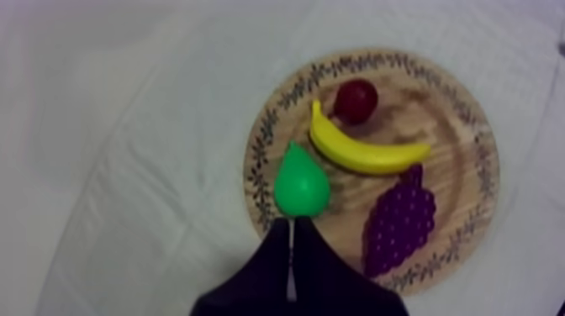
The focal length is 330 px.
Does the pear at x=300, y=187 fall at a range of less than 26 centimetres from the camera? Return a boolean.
false
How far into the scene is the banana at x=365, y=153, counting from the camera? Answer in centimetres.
36.1 centimetres
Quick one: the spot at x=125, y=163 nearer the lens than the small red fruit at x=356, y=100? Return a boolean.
false
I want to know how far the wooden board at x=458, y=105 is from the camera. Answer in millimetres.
369 millimetres
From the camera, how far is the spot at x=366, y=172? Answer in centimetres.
39.4 centimetres
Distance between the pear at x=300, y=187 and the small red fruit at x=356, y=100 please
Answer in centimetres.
12.2 centimetres
